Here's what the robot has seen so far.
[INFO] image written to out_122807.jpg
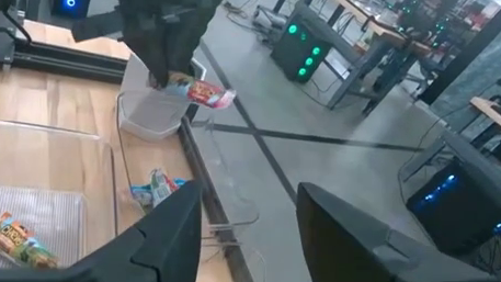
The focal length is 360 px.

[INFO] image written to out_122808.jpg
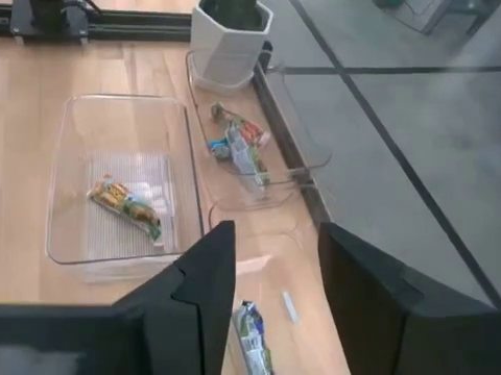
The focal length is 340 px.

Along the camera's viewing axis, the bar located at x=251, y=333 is 42cm out.
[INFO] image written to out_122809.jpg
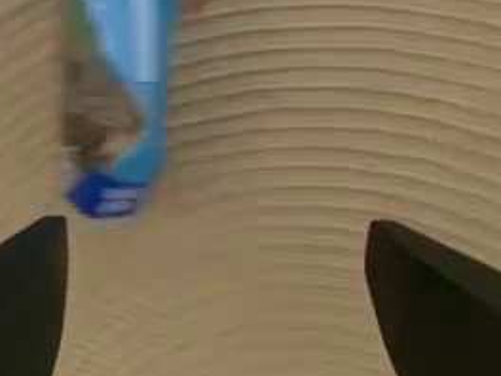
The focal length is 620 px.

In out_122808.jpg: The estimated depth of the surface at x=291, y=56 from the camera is 257cm.
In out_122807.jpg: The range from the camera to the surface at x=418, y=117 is 535cm.
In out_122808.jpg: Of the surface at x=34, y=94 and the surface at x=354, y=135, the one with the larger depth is the surface at x=354, y=135.
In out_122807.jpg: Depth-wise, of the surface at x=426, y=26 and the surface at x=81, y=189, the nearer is the surface at x=81, y=189.
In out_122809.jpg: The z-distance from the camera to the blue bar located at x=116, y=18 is 13cm.
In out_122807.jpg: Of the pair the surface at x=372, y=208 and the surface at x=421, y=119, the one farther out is the surface at x=421, y=119.
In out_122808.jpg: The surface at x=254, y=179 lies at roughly 54cm from the camera.
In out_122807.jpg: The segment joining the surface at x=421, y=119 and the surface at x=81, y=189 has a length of 555cm.
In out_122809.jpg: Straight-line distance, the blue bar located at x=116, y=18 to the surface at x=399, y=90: 8cm.
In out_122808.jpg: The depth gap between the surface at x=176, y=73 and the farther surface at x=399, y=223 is 114cm.
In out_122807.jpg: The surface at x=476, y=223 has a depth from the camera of 267cm.
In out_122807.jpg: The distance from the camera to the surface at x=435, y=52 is 437cm.
